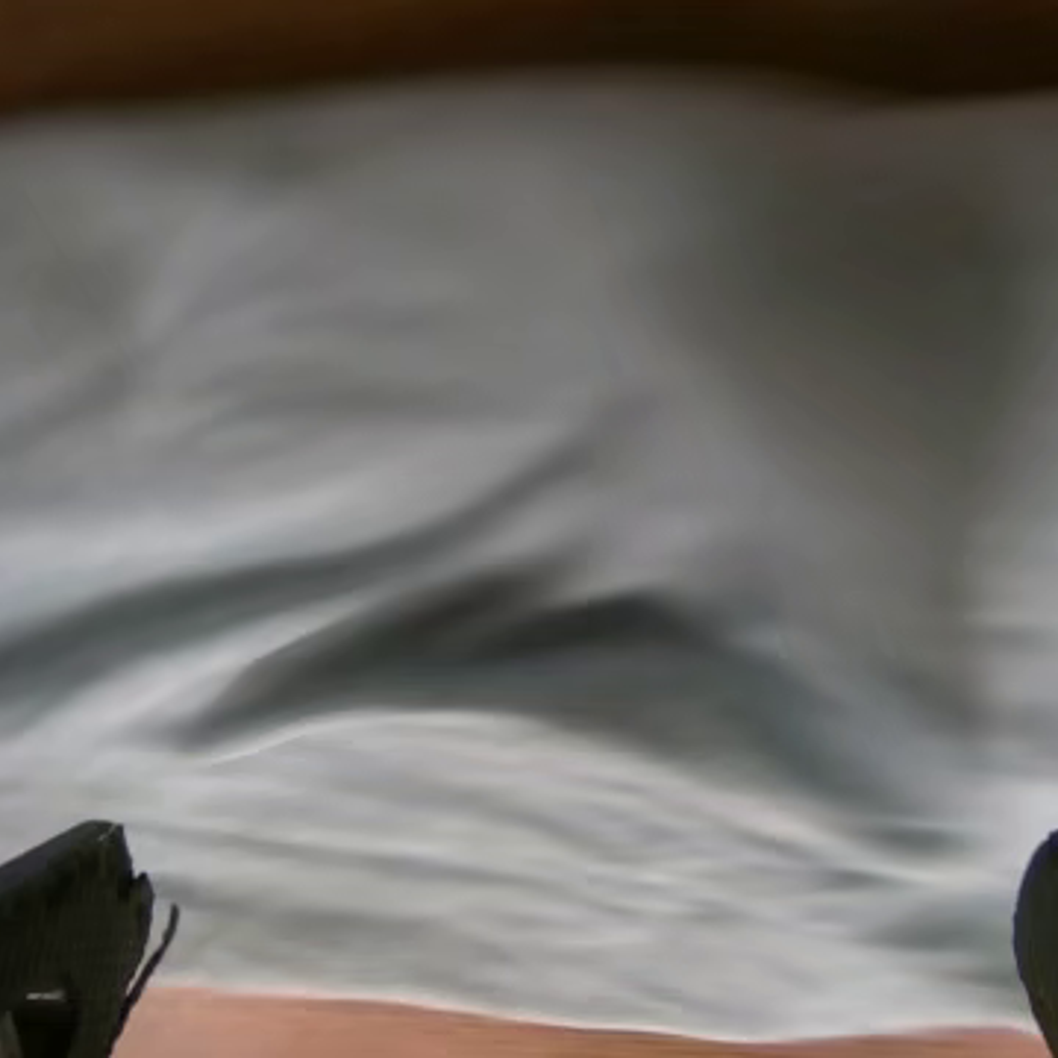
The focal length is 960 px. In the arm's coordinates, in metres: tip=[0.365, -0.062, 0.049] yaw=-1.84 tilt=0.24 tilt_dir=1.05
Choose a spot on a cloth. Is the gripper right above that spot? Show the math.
Cloth: at (583, 504)
Where the gripper would land: (670, 614)
Error right in the image ≈ -0.014 m
Error up in the image ≈ 0.018 m
Image right, in the arm's axes = (cos(yaw), sin(yaw)) = (cos(-1.84), sin(-1.84)) = (-0.266, -0.964)
Image up, in the arm's axes = (-sin(yaw), cos(yaw)) = (0.964, -0.266)
Move = error right · image right + error up · image up = -0.014 · (-0.266, -0.964) + 0.018 · (0.964, -0.266) = (0.021, 0.009) m
Goal = tip + move = (0.365, -0.062) + (0.021, 0.009) = (0.386, -0.053) m
Length of the move = √(0.021² + 0.009²) = 0.023 m
Lined up (within 0.02 m)? 0.023 ≥ 0.02, so no
